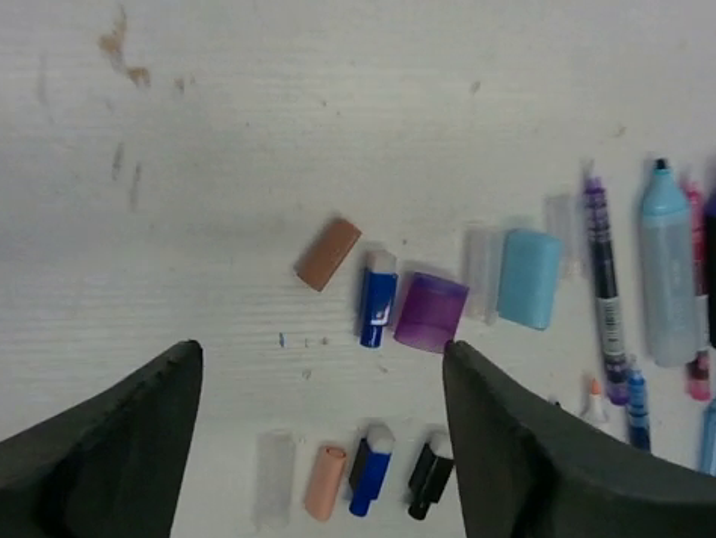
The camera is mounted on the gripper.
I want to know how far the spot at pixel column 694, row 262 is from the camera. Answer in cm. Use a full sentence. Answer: The range from the camera to the spot at pixel column 694, row 262 is 28.0 cm.
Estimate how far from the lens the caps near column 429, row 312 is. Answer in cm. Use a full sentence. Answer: The distance from the camera to the caps near column 429, row 312 is 25.0 cm.
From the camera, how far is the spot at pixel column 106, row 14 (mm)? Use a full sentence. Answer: Seen from the camera, the spot at pixel column 106, row 14 lies at a depth of 209 mm.
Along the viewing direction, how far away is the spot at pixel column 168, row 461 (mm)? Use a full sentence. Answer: From the viewpoint of this photo, the spot at pixel column 168, row 461 is 121 mm away.
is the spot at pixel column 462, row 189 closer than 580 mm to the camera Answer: Yes
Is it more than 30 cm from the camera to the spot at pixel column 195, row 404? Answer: No
